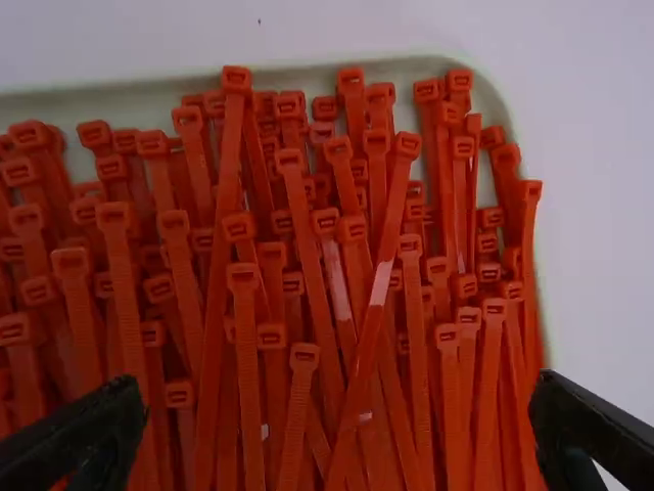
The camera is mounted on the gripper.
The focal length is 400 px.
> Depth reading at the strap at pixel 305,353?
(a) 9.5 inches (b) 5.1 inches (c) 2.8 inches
b
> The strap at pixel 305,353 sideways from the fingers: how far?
0.4 inches left
